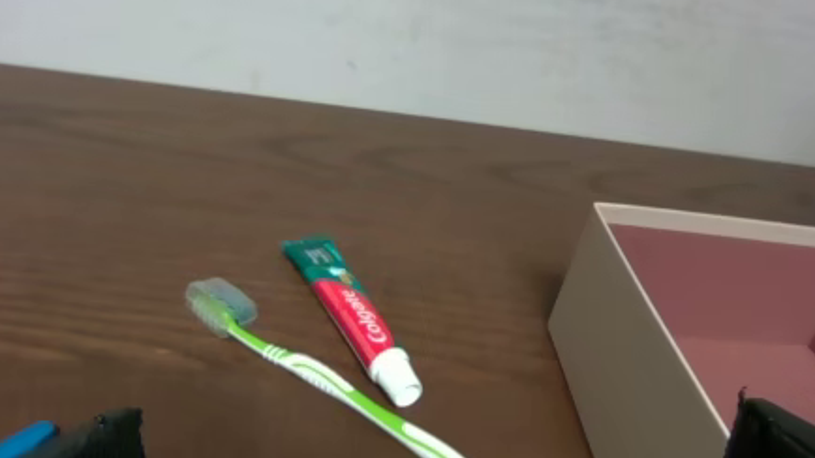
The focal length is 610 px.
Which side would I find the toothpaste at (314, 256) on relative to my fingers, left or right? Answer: left
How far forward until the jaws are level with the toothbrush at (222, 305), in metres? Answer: 0.201 m
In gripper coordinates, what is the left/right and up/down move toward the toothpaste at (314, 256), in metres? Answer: left: 0.068 m and down: 0.114 m
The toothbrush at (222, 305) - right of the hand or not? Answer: no
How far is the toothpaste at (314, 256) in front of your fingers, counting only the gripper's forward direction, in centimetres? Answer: 25.7 cm
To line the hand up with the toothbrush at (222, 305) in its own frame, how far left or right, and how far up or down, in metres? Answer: left: 0.108 m and down: 0.112 m
